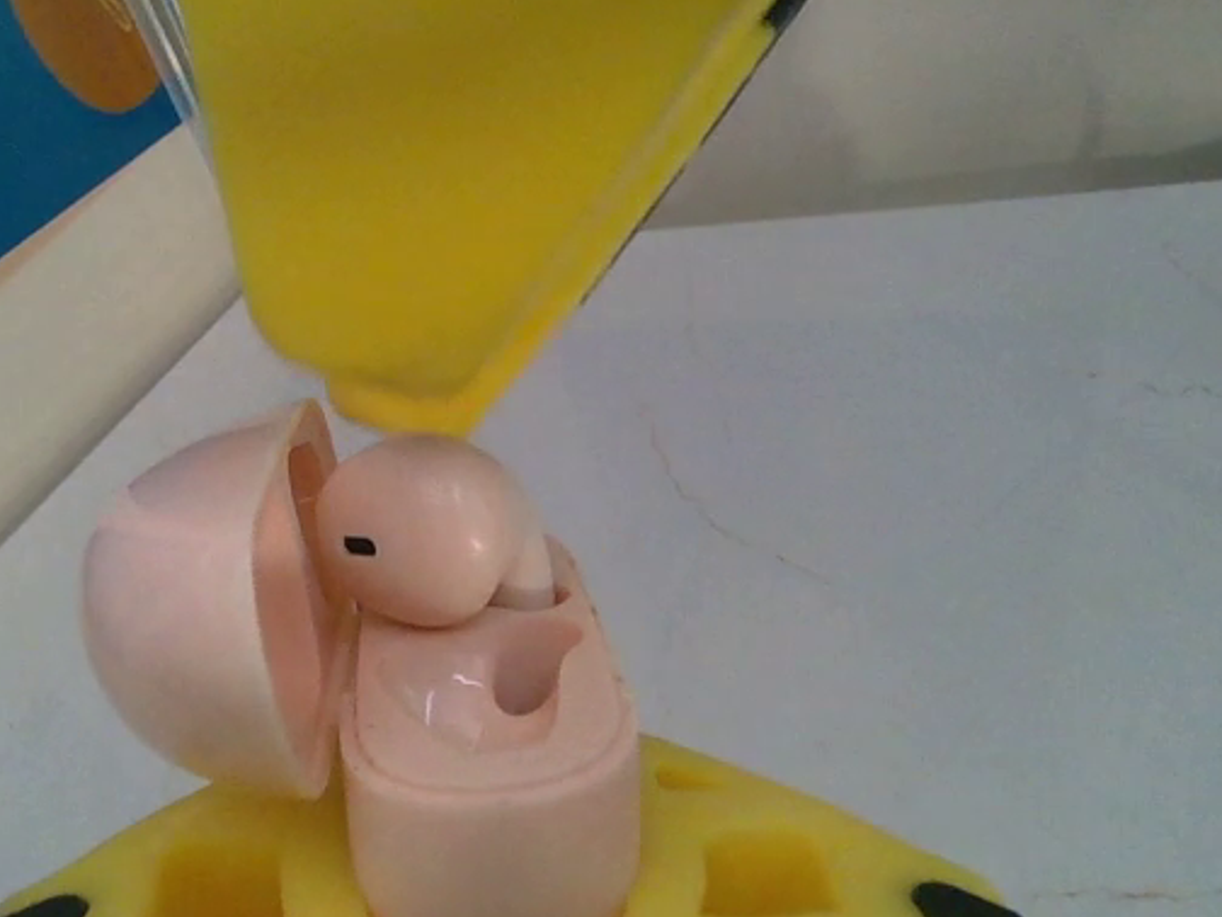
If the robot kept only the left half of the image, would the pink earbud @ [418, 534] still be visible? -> yes
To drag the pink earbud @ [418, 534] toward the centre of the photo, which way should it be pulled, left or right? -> right
